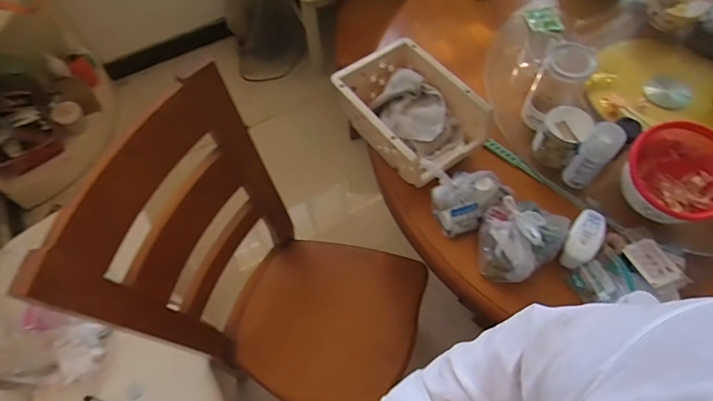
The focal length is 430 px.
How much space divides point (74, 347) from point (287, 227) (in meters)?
0.59

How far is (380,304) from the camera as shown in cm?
106.4

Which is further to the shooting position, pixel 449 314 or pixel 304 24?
pixel 304 24

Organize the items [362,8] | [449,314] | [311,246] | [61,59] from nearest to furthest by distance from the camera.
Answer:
[311,246] → [449,314] → [362,8] → [61,59]

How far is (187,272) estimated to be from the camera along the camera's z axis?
0.90 metres

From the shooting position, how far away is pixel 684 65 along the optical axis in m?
0.92

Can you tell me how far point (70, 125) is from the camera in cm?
173.4

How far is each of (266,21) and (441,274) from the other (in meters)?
1.71

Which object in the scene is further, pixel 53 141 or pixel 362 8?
pixel 53 141

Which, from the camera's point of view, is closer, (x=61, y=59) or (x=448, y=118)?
(x=448, y=118)

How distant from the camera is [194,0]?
1.86m

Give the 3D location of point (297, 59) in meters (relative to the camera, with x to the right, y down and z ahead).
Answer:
(-0.311, -0.752, 2.303)

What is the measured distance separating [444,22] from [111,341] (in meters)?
1.15

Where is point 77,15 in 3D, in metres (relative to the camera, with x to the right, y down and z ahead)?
(-1.121, -0.742, 1.739)

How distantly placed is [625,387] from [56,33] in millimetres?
2167

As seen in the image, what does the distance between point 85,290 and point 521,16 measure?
109.1cm

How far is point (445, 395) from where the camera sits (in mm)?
435

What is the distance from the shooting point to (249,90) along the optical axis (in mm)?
2407

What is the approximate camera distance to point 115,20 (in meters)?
1.80

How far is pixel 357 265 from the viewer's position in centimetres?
111.8

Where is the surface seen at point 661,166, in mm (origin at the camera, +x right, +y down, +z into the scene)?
(540, -60, 767)

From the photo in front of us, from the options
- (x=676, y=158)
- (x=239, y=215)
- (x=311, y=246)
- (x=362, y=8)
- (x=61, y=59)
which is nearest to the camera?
(x=676, y=158)

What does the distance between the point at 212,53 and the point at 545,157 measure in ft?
6.03
